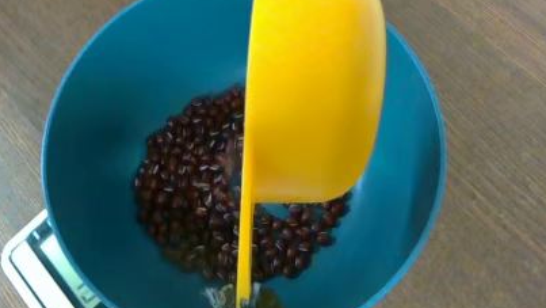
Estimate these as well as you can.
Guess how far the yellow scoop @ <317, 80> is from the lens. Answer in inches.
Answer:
3.9
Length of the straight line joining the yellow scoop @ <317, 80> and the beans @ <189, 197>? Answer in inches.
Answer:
5.9
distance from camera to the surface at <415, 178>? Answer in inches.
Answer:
7.7
